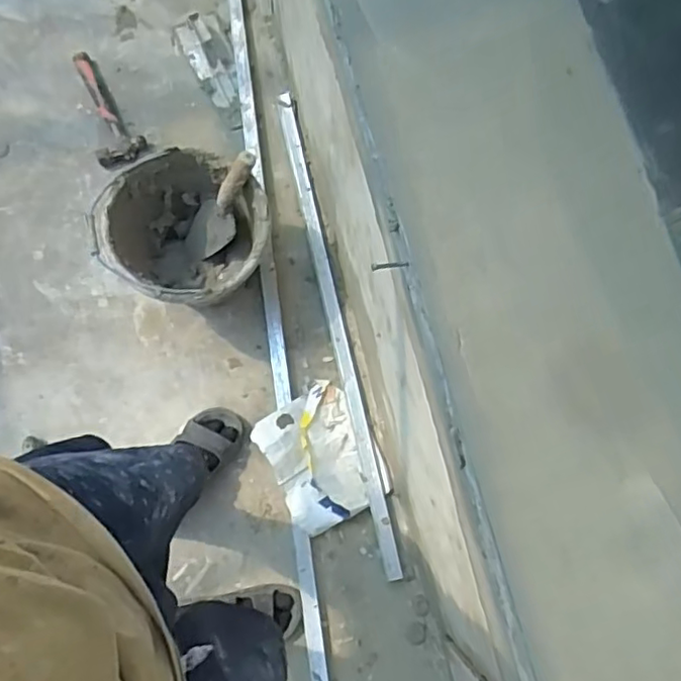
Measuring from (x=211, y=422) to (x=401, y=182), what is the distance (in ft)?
2.578

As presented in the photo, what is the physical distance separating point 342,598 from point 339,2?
973 millimetres

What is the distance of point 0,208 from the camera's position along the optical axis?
4.284ft

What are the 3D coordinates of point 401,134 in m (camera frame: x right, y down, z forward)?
(0.051, -0.173, 0.522)

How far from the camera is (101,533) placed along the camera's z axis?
44.9 centimetres

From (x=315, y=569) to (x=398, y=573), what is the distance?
0.152 meters

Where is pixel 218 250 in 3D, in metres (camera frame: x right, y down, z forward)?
(-0.244, -0.181, 1.244)

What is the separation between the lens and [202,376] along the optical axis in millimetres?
1233

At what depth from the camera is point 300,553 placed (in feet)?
3.770

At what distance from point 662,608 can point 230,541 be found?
877 mm

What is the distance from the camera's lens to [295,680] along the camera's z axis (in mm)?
1104

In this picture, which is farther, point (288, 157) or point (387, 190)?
point (288, 157)

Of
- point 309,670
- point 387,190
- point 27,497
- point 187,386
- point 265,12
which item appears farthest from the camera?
point 265,12

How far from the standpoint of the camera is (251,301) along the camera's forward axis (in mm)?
1253

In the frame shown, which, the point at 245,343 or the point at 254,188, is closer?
the point at 254,188

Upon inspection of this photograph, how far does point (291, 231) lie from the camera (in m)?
1.299

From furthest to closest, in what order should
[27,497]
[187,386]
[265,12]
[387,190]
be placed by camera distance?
[265,12]
[187,386]
[387,190]
[27,497]

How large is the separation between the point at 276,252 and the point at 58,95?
0.613m

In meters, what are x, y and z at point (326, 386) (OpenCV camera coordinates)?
(-0.027, 0.090, 1.219)

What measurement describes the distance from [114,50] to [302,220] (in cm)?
56.8

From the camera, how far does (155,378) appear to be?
1.227 metres

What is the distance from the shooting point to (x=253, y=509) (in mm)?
1187

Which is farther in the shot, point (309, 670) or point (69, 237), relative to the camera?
point (69, 237)
